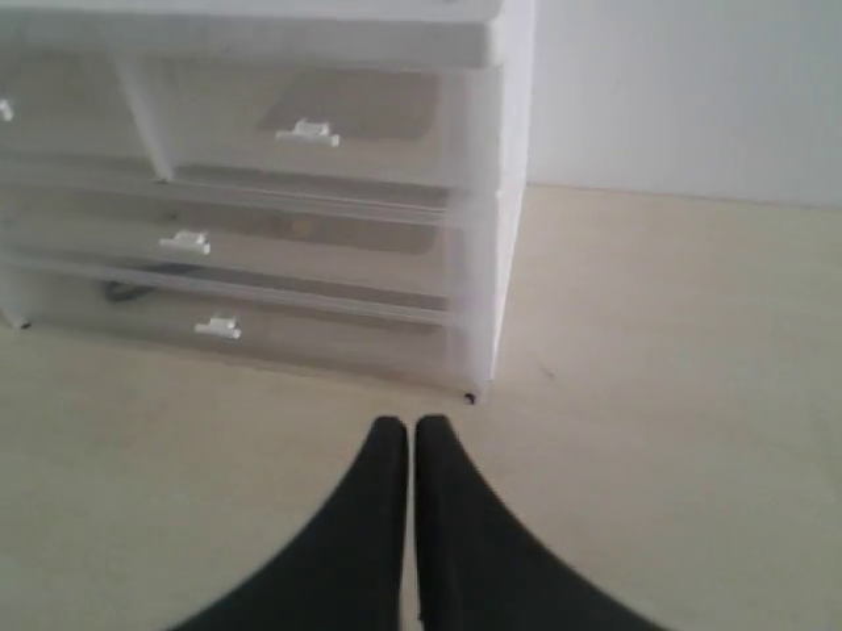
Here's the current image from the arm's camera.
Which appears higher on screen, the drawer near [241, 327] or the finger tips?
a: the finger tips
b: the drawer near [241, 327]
b
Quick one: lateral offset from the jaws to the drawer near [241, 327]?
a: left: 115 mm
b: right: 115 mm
a
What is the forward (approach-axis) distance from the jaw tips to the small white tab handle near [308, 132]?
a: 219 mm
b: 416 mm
a
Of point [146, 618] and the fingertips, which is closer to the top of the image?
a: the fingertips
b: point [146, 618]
a
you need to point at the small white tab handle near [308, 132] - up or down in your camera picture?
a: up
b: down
a
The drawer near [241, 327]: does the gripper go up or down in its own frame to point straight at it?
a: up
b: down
b
